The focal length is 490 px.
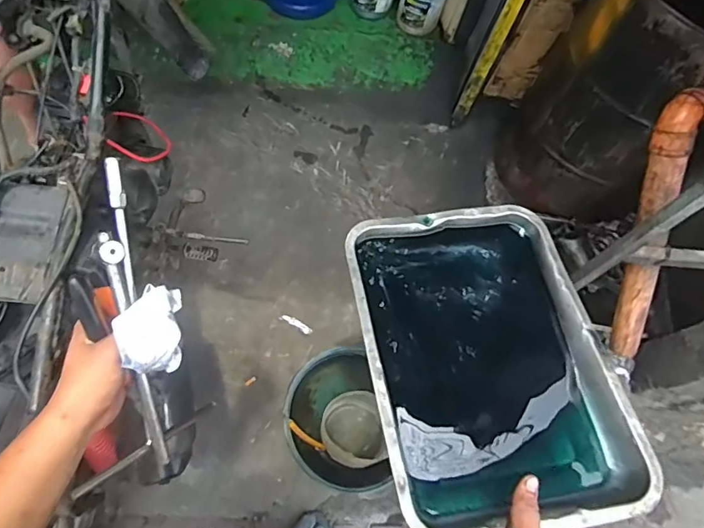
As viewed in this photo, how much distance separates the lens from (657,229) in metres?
0.89

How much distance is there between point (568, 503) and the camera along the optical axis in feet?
1.71

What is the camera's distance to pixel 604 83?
1209 millimetres

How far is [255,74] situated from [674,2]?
119.7cm

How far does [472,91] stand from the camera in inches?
64.34

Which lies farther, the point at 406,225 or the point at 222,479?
the point at 222,479

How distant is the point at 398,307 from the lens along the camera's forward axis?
59.6 cm

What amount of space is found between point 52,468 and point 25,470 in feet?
0.07

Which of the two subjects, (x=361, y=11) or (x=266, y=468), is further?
(x=361, y=11)

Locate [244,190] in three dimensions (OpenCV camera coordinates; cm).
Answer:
(-34.7, -23.8, 153.6)

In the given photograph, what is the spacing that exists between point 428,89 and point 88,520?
1.65m

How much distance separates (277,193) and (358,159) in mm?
306

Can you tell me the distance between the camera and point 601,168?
4.519 feet

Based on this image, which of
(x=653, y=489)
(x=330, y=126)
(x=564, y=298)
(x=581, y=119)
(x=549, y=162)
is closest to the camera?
(x=653, y=489)

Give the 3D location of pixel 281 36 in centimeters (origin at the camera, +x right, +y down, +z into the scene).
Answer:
(-25.6, -82.4, 172.0)

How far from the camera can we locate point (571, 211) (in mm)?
1527

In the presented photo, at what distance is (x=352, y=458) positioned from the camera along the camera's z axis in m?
1.21

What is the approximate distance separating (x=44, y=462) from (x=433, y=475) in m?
0.37

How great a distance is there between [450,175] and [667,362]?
83.2cm

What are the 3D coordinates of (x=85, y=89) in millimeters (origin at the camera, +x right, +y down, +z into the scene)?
(-452, -296, 779)

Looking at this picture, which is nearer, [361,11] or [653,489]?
[653,489]

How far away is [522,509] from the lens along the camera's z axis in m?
0.49

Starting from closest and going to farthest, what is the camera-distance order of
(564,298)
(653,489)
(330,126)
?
(653,489), (564,298), (330,126)
